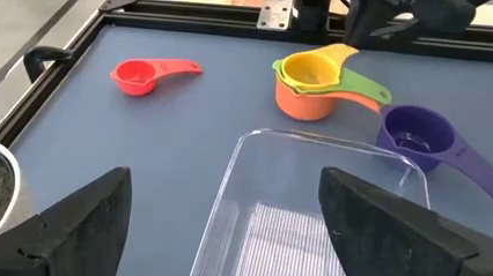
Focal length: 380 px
Which way, right or left, must a person slide the purple measuring cup at <417, 133> in this image to put it in line with the gripper?
a) left b) right
Answer: a)
Must the gripper travel right to line up horizontally with the orange cup at <307, 107>, which stays where it is?
a) No b) Yes
Answer: b)
